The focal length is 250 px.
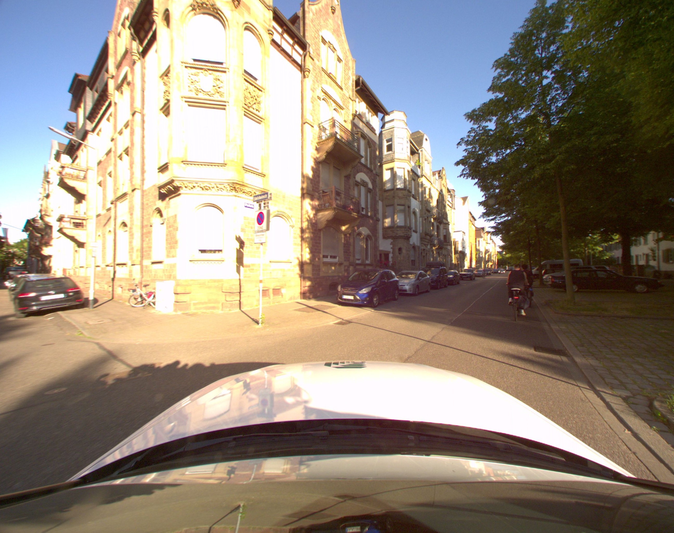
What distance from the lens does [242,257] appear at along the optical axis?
9.77 meters

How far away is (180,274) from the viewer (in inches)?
357

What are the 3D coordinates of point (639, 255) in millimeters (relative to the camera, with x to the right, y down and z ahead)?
(44305, -1391, 37536)

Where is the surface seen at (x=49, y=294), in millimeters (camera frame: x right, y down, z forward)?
(-10685, 1049, 9216)

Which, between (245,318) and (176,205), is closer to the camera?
(245,318)

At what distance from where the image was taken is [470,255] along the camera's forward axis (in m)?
58.7

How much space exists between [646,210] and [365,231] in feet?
50.4

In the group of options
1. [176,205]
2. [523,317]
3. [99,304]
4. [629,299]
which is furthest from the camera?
[629,299]

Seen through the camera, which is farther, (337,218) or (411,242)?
(411,242)

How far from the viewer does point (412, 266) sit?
88.0 feet

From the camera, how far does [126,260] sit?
41.6ft

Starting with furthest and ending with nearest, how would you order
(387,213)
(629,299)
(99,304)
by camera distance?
(387,213) > (629,299) > (99,304)

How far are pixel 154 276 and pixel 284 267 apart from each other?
17.5 feet

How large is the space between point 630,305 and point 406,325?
33.3 feet

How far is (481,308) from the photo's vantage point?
10516 millimetres

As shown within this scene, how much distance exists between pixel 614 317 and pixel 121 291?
19.8 meters

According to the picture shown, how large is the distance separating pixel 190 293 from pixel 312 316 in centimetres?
450

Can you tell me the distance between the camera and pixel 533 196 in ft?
42.4

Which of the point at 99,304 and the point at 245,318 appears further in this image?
the point at 99,304

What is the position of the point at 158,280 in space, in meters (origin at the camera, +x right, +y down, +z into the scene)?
(-6.98, 0.58, 9.59)

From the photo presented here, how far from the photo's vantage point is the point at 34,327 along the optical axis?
7.39 metres

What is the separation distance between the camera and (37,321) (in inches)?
334

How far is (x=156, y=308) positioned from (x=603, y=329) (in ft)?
45.6
